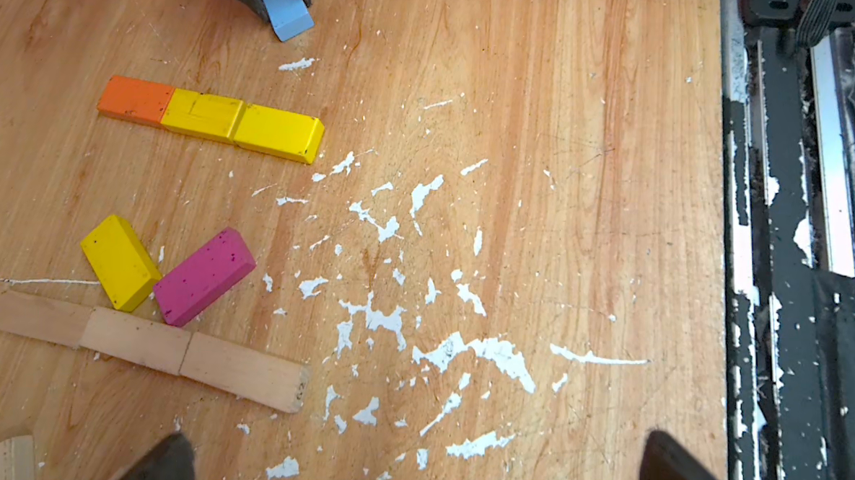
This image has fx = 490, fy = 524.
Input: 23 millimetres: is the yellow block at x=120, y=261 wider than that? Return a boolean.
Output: True
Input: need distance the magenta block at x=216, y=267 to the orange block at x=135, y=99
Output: ~154 millimetres
